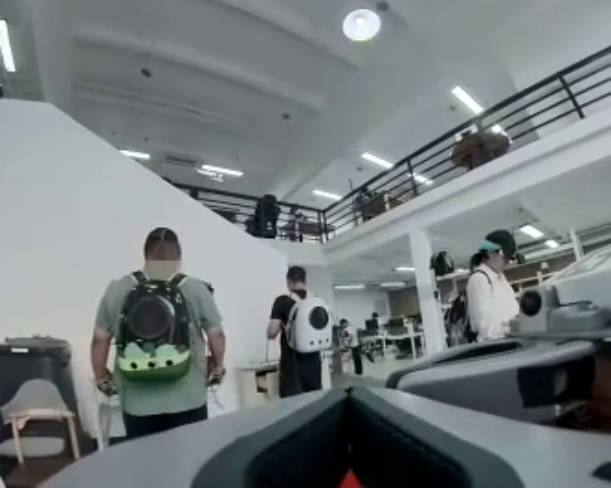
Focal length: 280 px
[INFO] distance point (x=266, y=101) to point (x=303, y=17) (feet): 5.3
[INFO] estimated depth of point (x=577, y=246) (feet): 6.9
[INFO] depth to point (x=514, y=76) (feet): 8.9
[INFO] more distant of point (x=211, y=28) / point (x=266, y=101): point (x=266, y=101)
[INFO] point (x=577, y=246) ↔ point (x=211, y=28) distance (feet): 17.9
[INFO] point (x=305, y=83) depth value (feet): 14.8
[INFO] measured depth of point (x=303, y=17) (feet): 11.4
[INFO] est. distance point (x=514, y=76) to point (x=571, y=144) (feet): 4.4
